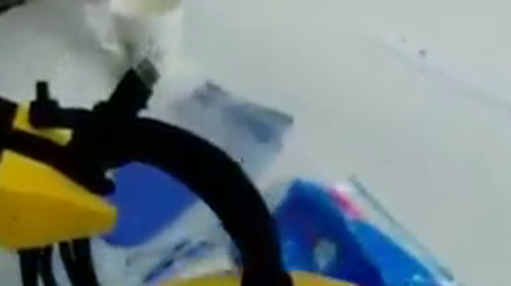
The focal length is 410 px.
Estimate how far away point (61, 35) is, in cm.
48.1
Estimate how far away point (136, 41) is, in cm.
36.4
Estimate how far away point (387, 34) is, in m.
0.486
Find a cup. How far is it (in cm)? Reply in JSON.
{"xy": [156, 24], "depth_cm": 35.4}
